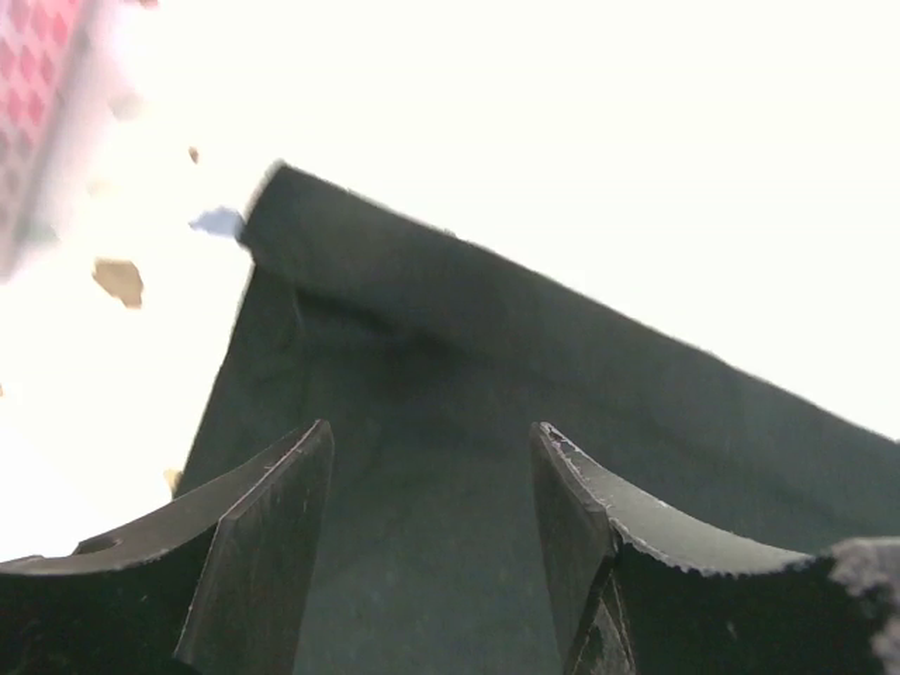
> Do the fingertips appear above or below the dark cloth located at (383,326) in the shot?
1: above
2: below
2
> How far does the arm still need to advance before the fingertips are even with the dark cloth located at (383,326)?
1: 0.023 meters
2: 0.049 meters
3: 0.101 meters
2
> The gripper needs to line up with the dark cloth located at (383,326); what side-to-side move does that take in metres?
Left: 0.017 meters.
